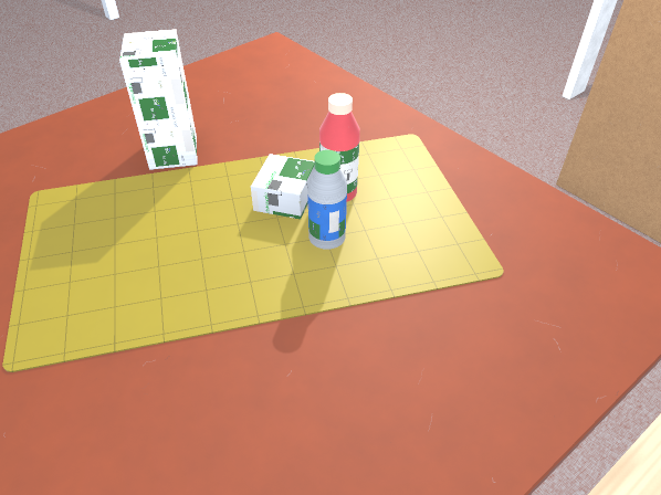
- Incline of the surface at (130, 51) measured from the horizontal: 0 deg
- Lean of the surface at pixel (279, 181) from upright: 90 deg
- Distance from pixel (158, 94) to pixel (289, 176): 21 centimetres
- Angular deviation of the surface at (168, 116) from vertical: 0 deg
